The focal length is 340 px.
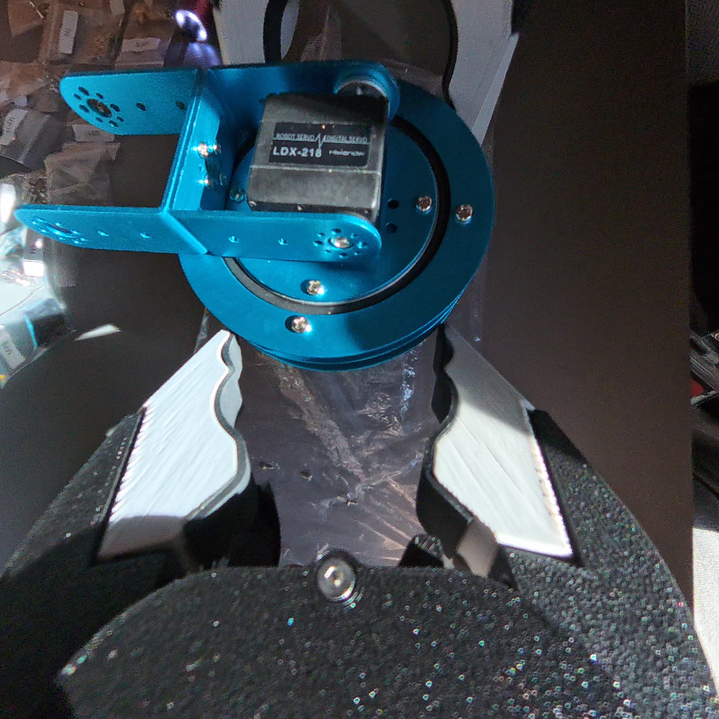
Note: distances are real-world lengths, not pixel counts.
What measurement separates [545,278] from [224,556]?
206 mm

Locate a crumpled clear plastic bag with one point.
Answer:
(351, 434)

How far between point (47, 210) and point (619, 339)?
0.262 m

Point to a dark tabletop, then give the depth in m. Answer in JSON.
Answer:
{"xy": [573, 257], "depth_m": 0.202}

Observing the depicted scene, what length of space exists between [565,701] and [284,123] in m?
0.138

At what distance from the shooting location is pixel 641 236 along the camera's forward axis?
20.3cm

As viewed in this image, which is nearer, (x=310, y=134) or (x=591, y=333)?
(x=310, y=134)

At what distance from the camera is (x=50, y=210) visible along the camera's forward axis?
4.18 inches

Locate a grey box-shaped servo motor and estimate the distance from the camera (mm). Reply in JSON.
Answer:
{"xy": [320, 168], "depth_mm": 102}

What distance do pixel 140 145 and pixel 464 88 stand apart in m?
0.214

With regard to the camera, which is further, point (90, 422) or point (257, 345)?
point (90, 422)

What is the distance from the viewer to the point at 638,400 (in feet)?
0.625

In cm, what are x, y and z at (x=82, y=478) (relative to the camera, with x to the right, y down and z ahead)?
(-5.7, 2.4, 6.7)

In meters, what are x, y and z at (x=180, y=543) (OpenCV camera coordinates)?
(-0.031, 0.032, 0.059)

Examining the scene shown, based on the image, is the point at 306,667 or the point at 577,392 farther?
the point at 577,392

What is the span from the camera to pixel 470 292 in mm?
202

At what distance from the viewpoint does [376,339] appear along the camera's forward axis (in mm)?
120

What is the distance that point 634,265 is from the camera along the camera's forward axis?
0.657ft

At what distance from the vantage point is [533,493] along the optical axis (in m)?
0.071

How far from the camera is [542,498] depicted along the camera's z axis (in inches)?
2.75
